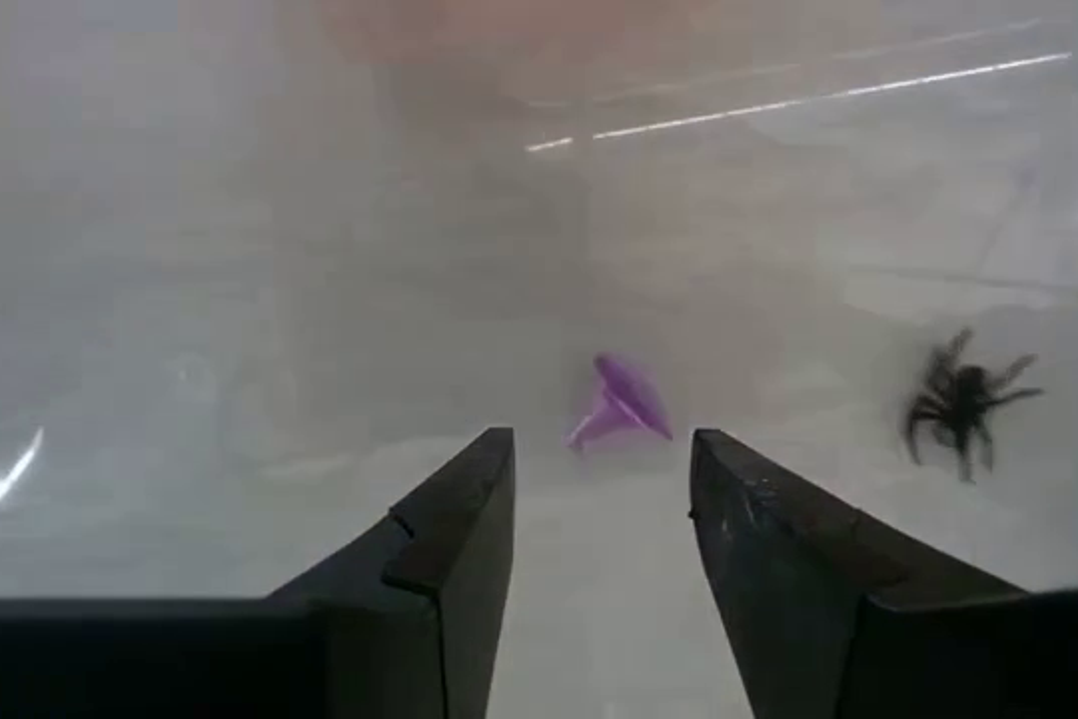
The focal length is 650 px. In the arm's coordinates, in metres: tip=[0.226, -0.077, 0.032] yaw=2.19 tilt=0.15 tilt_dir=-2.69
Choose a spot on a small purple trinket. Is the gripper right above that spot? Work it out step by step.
Small purple trinket: at (619, 406)
Where the gripper would land: (600, 400)
Offset right in the image ~ 0.005 m
Offset up in the image ~ -0.001 m
Image right, in the arm's axes = (cos(yaw), sin(yaw)) = (cos(2.19), sin(2.19)) = (-0.580, 0.814)
Image up, in the arm's axes = (-sin(yaw), cos(yaw)) = (-0.814, -0.580)
Move = offset right * image right + offset up * image up = 0.005 * (-0.580, 0.814) + (-0.001) * (-0.814, -0.580) = (-0.002, 0.005) m
Target = tip + move = (0.226, -0.077) + (-0.002, 0.005) = (0.224, -0.072) m
Distance to move = sqrt((-0.002)**2 + 0.005**2) = 0.005 m
Lined up (within 0.02 m)? 0.005 < 0.02, so yes
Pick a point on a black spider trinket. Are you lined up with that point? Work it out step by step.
Black spider trinket: at (961, 402)
Where the gripper would land: (600, 400)
Offset right in the image ~ 0.086 m
Offset up in the image ~ -0.001 m
Image right, in the arm's axes = (cos(yaw), sin(yaw)) = (cos(2.19), sin(2.19)) = (-0.580, 0.814)
Image up, in the arm's axes = (-sin(yaw), cos(yaw)) = (-0.814, -0.580)
Move = offset right * image right + offset up * image up = 0.086 * (-0.580, 0.814) + (-0.001) * (-0.814, -0.580) = (-0.049, 0.071) m
Target = tip + move = (0.226, -0.077) + (-0.049, 0.071) = (0.177, -0.006) m
Distance to move = sqrt((-0.049)**2 + 0.071**2) = 0.086 m
Lined up (within 0.02 m)? 0.086 >= 0.02, so no
